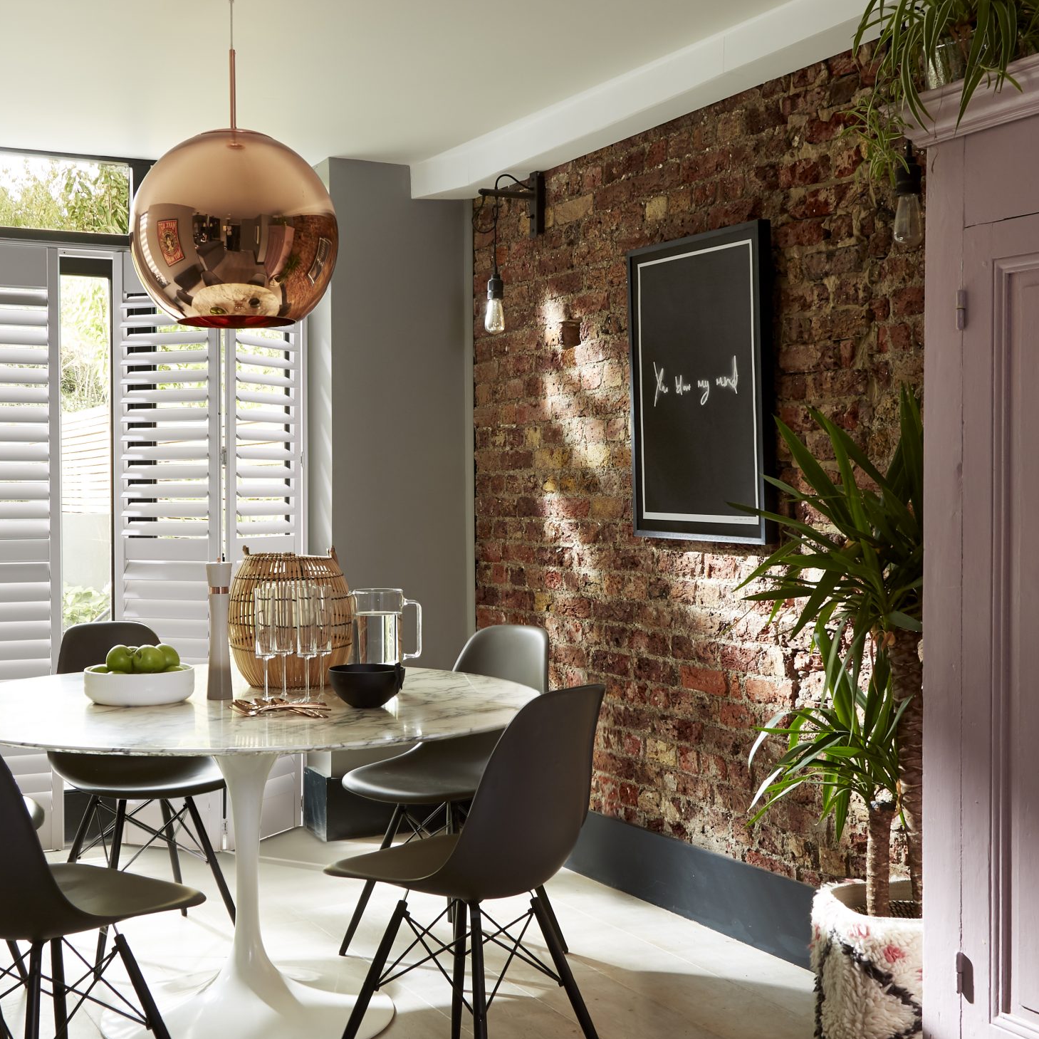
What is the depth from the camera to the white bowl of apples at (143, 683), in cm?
311.5
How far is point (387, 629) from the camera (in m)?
3.176
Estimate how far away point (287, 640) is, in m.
3.219
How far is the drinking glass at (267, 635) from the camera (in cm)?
320.9
